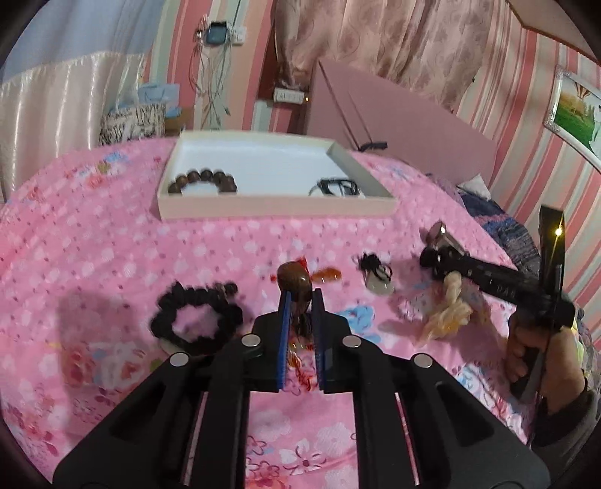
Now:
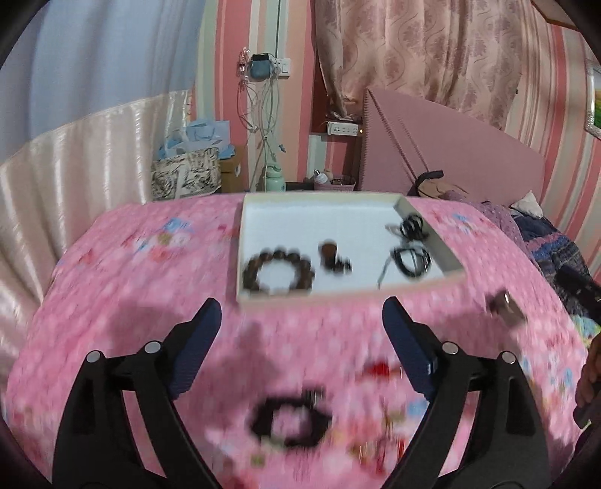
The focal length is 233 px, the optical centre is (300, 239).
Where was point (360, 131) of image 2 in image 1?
[305, 99]
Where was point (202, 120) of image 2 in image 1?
[153, 83]
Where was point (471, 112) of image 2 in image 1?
[423, 92]
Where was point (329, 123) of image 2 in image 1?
[276, 90]
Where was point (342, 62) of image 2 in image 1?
[296, 33]
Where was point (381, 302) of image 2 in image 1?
[303, 217]
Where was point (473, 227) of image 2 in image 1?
[409, 179]
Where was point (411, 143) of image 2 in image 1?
[356, 114]
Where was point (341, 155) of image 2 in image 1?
[285, 122]
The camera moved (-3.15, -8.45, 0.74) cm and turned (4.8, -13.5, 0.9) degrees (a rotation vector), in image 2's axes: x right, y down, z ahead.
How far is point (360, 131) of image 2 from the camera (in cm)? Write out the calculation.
Same point in image 1: (305, 99)
Lens distortion: too large to triangulate
Depth ≈ 97.4 cm
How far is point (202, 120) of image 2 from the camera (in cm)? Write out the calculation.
Same point in image 1: (153, 83)
Lens distortion: too large to triangulate
Depth ≈ 87.5 cm
